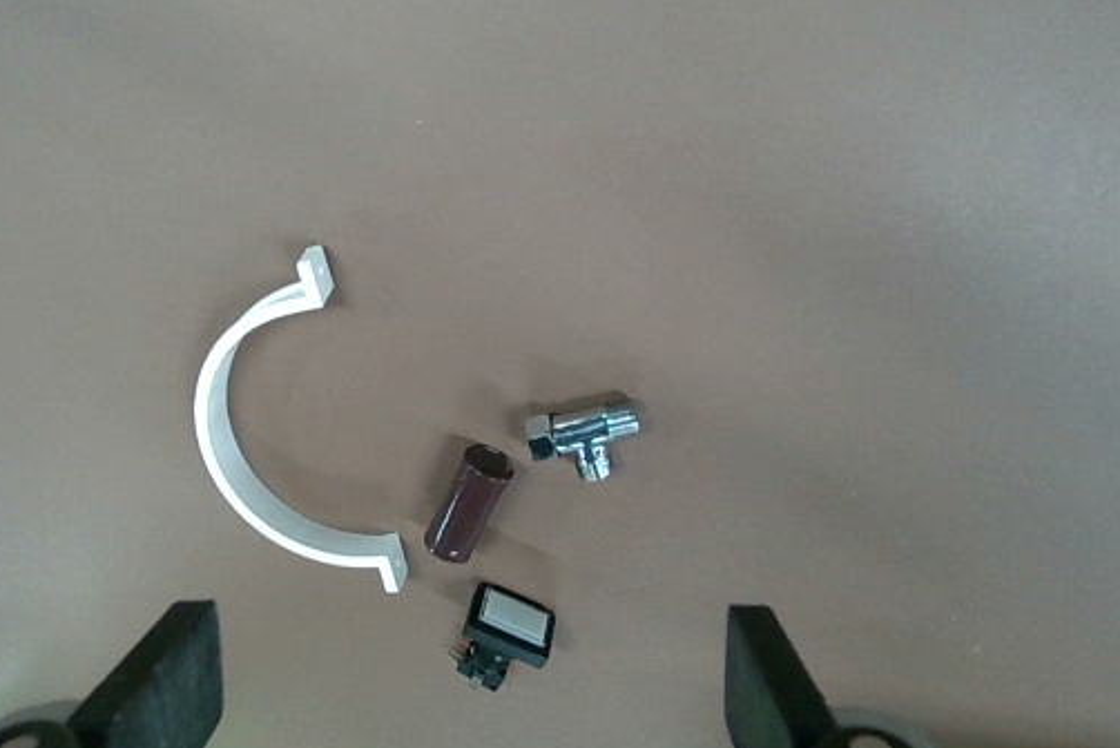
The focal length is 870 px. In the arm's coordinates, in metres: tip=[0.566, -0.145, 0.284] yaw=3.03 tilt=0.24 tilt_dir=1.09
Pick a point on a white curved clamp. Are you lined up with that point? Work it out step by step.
White curved clamp: at (255, 501)
Spot straight below the gripper: (556, 271)
Gap right in the image: about -0.171 m
Gap up in the image: about -0.133 m
Image right, in the arm's axes = (cos(yaw), sin(yaw)) = (cos(3.03), sin(3.03)) = (-0.994, 0.111)
Image up, in the arm's axes = (-sin(yaw), cos(yaw)) = (-0.111, -0.994)
Move = gap right * image right + gap up * image up = -0.171 * (-0.994, 0.111) + (-0.133) * (-0.111, -0.994) = (0.185, 0.113) m
Goal = tip + move = (0.566, -0.145) + (0.185, 0.113) = (0.751, -0.032) m
Length of the move = sqrt(0.185^2 + 0.113^2) = 0.217 m
Lined up (within 0.02 m)? 0.217 >= 0.02, so no
